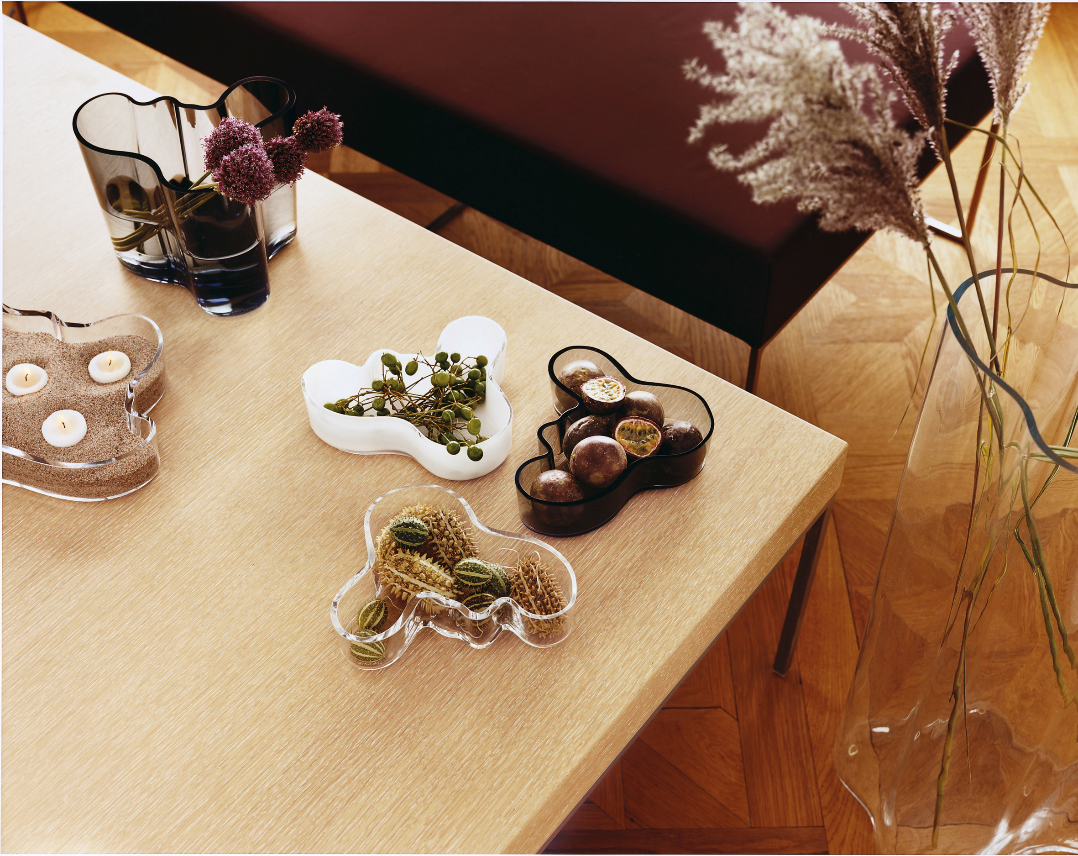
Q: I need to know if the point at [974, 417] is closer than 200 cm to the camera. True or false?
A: True
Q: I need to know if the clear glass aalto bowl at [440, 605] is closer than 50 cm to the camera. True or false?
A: False
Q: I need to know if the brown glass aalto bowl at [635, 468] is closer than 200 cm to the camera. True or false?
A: True
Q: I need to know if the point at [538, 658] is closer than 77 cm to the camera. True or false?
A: False
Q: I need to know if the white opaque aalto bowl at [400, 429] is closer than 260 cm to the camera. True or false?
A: True
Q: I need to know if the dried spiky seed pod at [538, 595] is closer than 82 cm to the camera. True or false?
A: False
